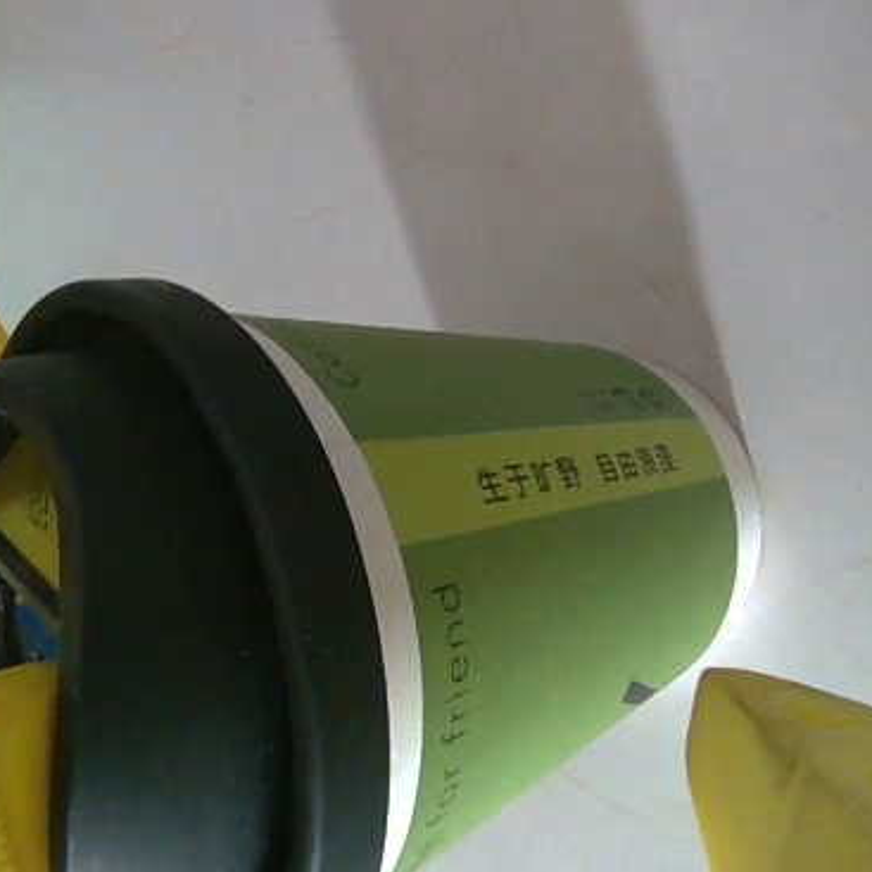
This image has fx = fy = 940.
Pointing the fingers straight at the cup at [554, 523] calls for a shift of 20 mm right and 2 mm up.
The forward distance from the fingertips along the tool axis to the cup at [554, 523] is 30 mm.
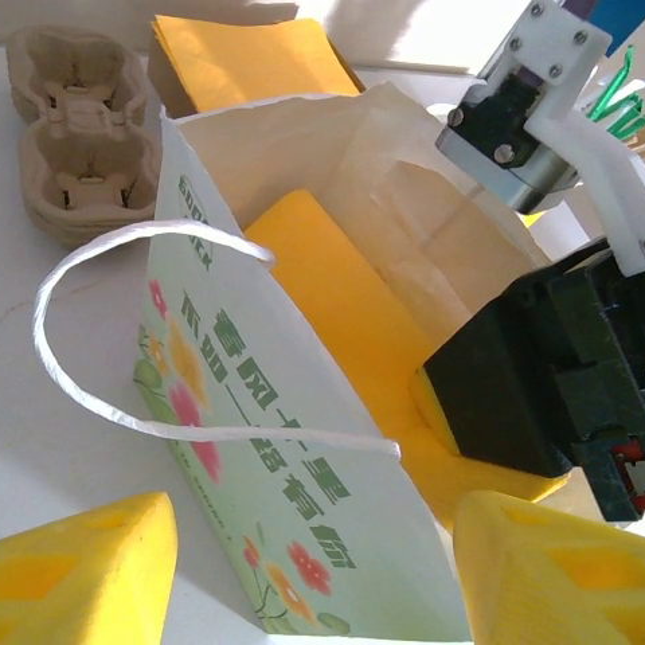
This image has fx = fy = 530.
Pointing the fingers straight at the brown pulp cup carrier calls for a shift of 185 mm left and 30 mm up.
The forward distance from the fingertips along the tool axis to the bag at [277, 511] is 115 mm.
